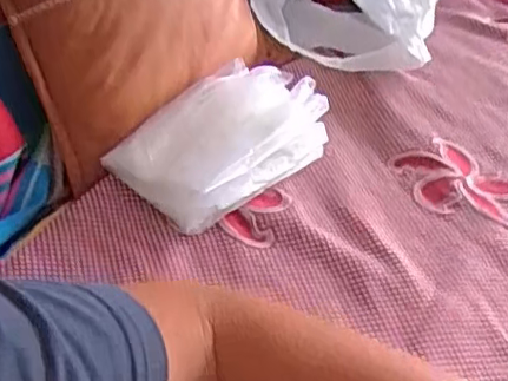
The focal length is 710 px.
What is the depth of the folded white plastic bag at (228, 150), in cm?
80.9
